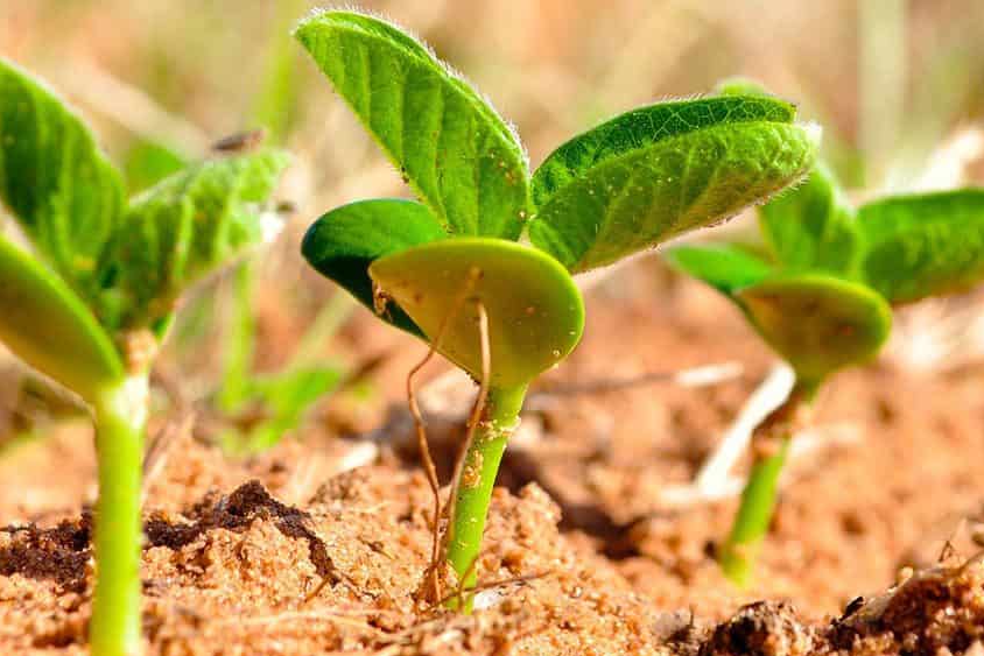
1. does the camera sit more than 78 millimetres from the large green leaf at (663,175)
yes
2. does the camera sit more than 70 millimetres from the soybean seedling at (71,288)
yes
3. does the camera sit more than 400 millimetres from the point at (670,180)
no
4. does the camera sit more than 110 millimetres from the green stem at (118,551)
yes
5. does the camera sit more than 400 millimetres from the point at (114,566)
no
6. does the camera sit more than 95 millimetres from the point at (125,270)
yes
